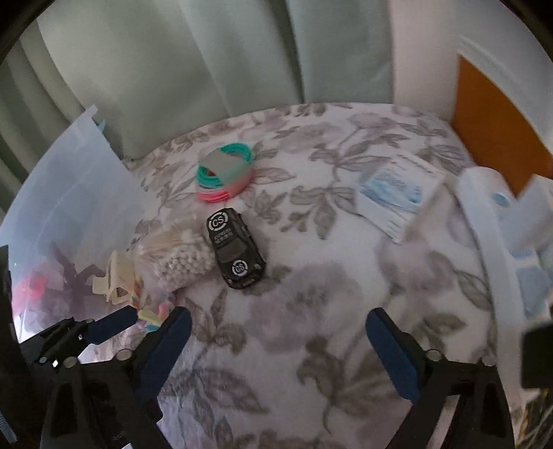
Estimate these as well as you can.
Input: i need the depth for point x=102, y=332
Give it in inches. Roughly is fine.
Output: around 5 in
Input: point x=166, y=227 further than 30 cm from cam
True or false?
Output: false
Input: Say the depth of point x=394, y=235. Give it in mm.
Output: around 139 mm
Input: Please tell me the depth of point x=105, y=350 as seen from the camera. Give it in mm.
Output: around 156 mm
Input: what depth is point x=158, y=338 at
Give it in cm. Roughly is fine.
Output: around 7 cm
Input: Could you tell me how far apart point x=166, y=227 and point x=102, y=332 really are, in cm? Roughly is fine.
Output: around 11 cm
